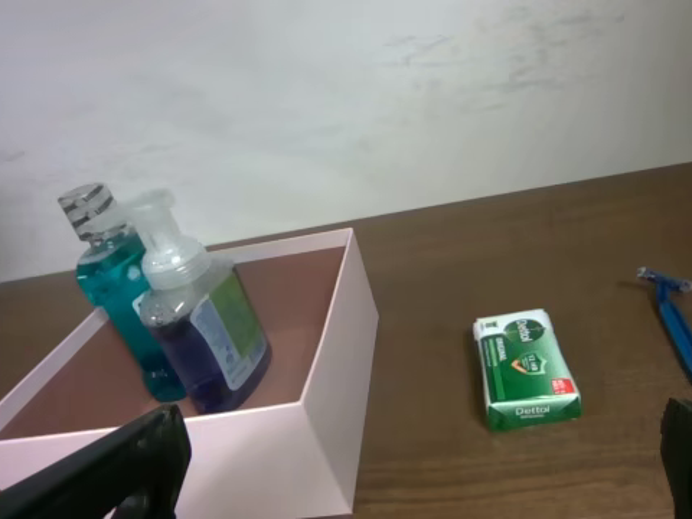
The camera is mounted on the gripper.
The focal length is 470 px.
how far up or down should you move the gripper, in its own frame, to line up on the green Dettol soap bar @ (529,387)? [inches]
down: 4.8 in
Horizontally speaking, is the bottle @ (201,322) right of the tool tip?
no
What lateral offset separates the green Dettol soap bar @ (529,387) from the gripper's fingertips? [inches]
right: 2.8 in
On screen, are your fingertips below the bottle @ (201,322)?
yes
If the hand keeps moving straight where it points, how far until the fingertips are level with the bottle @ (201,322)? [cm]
approximately 20.2 cm
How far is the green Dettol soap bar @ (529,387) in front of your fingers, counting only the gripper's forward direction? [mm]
approximately 158 mm
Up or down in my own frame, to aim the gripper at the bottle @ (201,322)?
down
